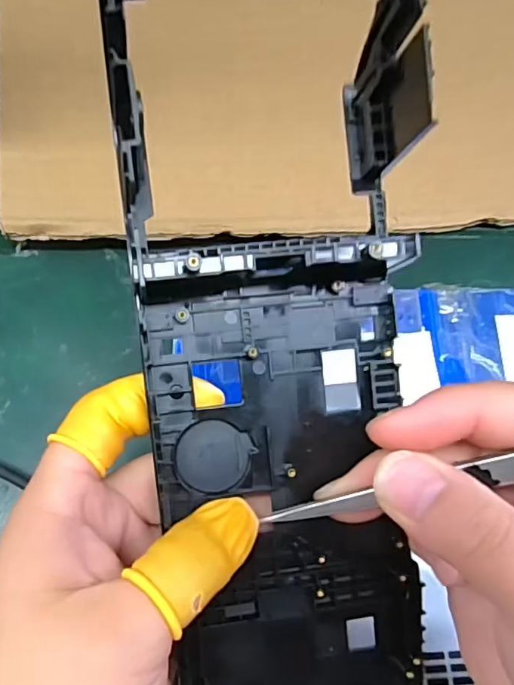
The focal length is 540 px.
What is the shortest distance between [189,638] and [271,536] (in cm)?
3.8

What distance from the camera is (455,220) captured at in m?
0.306

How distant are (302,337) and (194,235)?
0.433 feet

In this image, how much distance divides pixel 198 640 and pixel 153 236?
187 millimetres

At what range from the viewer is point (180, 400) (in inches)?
6.02

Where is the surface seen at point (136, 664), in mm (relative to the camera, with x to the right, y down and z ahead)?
(-27, 72, 109)

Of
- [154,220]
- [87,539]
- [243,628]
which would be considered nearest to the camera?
[87,539]

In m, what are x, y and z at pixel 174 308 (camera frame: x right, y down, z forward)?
(-0.024, -0.009, 0.155)

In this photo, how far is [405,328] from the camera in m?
0.279

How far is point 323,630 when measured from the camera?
157 millimetres

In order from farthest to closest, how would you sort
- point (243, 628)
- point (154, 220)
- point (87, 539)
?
point (154, 220) > point (243, 628) > point (87, 539)

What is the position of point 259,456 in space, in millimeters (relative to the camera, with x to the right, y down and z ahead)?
(0, 35, 157)

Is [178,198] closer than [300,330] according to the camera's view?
No

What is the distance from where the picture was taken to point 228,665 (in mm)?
147

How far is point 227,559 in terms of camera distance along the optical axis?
5.33 inches

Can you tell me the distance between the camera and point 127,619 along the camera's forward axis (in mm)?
111

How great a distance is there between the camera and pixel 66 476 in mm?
133

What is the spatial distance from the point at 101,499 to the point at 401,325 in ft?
0.612

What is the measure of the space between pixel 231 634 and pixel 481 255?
243mm

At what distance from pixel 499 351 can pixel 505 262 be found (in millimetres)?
56

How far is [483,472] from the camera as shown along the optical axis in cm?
13.5

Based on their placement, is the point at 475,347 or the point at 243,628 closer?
the point at 243,628

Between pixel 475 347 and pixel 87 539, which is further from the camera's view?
pixel 475 347
